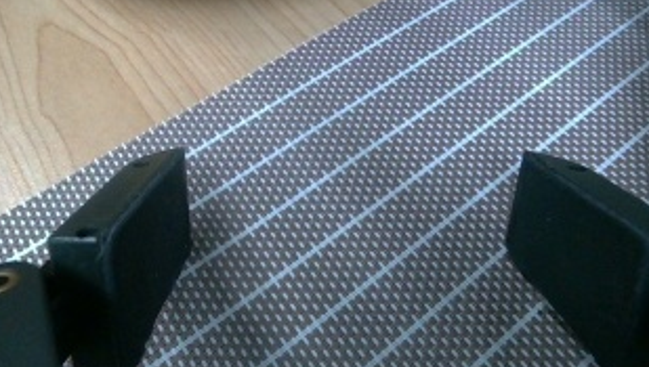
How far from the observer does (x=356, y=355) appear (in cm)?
9.5

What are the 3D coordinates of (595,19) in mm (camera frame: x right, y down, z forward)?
(82, -50, 138)

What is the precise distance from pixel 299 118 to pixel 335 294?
0.151 ft

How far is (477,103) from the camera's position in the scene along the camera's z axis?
0.12 m

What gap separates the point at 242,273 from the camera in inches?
3.97

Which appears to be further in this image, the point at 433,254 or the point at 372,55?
the point at 372,55

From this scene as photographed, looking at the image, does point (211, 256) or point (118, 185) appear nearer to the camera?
point (118, 185)

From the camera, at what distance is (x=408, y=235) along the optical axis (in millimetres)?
106

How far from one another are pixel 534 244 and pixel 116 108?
105 mm

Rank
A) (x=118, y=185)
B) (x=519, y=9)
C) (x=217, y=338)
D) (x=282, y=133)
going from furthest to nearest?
(x=519, y=9), (x=282, y=133), (x=217, y=338), (x=118, y=185)

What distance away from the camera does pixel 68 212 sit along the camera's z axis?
10.5cm

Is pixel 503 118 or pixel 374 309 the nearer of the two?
pixel 374 309

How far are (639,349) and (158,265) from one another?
2.86 inches

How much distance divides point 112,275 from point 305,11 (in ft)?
0.33

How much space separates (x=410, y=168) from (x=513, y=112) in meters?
0.03

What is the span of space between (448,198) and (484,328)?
30 millimetres

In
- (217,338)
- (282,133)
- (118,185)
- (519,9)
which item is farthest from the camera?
(519,9)

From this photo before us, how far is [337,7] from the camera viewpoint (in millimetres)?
137

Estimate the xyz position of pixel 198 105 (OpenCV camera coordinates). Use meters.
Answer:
(-0.034, -0.021, 0.120)

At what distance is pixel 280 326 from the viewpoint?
3.81 inches

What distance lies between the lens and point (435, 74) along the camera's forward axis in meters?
0.13

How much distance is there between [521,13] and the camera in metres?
0.14

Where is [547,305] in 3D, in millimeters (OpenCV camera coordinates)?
(48, 26, 101)
